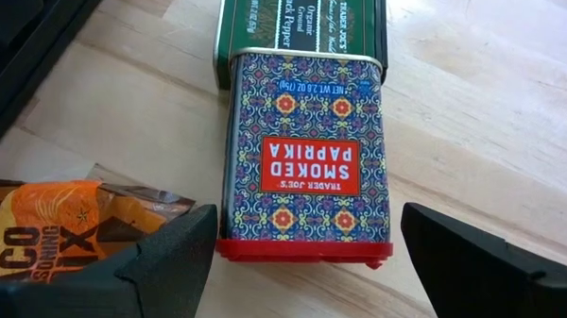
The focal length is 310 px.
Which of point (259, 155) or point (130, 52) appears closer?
point (259, 155)

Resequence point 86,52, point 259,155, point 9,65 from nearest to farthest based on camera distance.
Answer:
point 259,155 < point 9,65 < point 86,52

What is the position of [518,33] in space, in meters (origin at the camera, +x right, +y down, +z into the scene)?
(0.153, -0.082, 0.198)

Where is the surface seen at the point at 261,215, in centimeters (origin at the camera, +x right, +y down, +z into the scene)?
(-0.7, 1.9, 10.2)

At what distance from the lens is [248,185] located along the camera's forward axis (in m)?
0.104

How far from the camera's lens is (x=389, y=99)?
0.580ft

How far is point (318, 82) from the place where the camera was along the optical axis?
12.2 centimetres

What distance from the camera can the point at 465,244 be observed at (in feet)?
0.244

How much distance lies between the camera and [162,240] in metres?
0.076

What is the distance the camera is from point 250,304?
14.3 centimetres

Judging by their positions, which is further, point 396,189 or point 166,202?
point 396,189

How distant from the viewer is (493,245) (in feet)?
0.235

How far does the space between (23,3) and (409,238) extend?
178mm

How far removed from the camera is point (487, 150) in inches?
6.92

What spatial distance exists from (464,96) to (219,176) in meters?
0.151

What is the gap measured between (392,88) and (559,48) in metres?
0.122

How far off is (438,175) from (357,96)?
81 mm

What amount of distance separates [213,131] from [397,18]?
13.4 centimetres

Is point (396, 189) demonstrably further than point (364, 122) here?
Yes

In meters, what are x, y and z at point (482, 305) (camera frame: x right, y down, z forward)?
(0.046, 0.034, 0.070)

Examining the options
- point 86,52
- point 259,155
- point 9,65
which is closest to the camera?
point 259,155

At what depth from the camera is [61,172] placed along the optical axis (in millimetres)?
148
